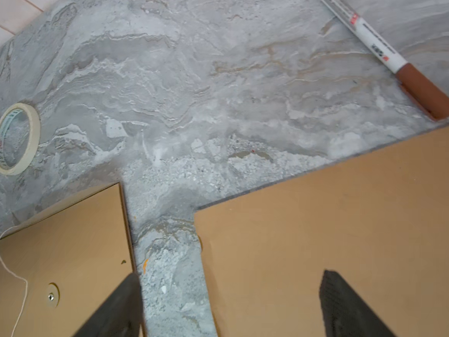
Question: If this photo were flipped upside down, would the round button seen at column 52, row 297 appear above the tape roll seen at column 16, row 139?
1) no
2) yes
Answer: 2

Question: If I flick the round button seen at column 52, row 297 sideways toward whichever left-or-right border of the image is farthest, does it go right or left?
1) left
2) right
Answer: 2

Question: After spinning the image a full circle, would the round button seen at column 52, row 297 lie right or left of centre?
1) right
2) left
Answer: 2

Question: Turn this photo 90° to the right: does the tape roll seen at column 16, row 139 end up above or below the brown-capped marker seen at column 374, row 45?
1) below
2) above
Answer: 2

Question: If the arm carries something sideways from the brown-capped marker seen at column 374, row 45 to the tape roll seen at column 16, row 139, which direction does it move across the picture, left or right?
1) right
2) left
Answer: 2

